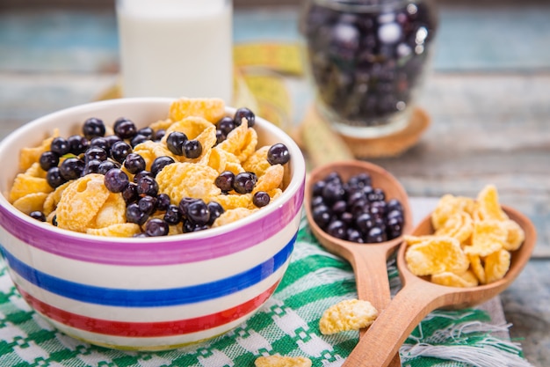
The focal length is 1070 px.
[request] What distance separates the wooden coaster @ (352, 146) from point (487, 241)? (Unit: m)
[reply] 0.22 meters
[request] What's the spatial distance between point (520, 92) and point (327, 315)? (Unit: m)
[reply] 0.41 meters
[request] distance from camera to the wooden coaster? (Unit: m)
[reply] 0.82 meters
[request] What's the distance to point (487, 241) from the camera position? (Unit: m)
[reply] 0.62 meters
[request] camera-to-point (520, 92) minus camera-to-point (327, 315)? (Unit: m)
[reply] 0.33 meters
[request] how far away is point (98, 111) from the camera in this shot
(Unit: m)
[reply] 0.61 meters
